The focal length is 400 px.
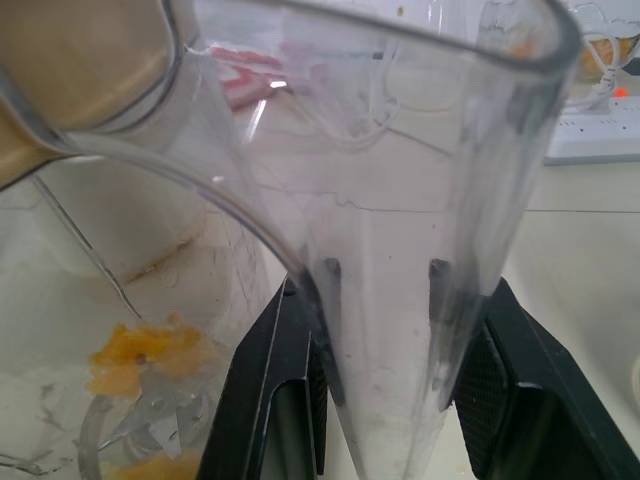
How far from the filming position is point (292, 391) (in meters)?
0.062

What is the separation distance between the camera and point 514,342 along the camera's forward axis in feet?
0.215

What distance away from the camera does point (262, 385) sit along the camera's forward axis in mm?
61

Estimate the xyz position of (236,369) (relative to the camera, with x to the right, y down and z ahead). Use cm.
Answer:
(-1.2, 2.1, 6.3)

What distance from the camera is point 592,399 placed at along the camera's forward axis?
2.39 inches

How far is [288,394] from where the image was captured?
0.062 meters

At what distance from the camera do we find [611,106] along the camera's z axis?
383 mm

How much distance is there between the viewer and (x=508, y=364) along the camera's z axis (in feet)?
0.203

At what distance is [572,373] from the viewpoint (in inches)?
2.48

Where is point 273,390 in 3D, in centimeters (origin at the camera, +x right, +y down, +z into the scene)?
(-0.6, 2.3, 6.0)

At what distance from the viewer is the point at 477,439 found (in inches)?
2.79

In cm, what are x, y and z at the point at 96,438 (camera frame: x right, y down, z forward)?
(-7.7, 7.0, 13.8)
